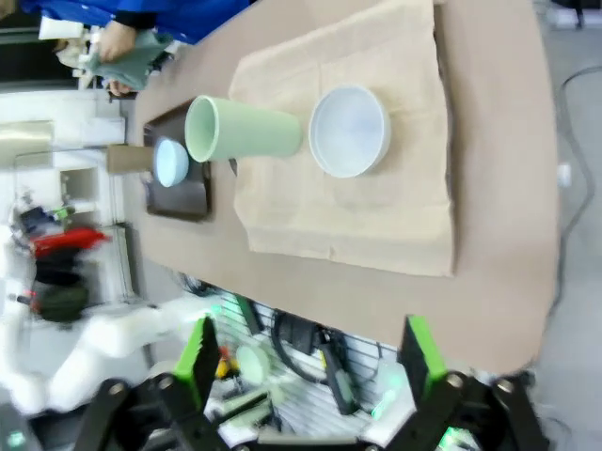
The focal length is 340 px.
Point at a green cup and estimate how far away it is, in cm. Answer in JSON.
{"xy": [224, 129], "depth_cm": 40.1}
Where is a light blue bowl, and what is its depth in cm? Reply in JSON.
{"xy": [170, 152], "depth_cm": 73.7}
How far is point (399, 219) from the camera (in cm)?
40.8
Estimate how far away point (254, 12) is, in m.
0.560
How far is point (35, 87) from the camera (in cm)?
293.1
